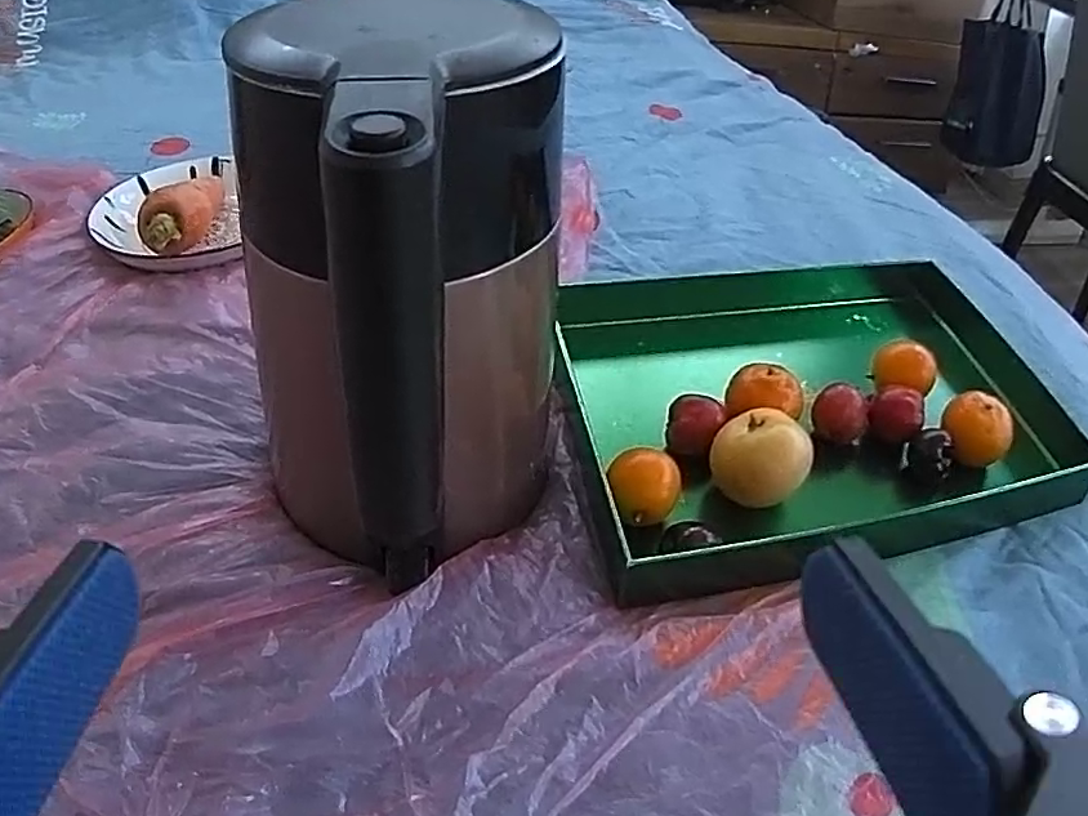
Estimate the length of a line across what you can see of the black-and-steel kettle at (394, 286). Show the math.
True size ≈ 12.4 cm
Edges: (250, 302), (556, 270)
Size in the image = √((556 - 250)² + (302 - 270)²) = 308 px
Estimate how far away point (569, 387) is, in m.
0.427
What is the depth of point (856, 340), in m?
0.490
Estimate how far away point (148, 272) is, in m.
0.557
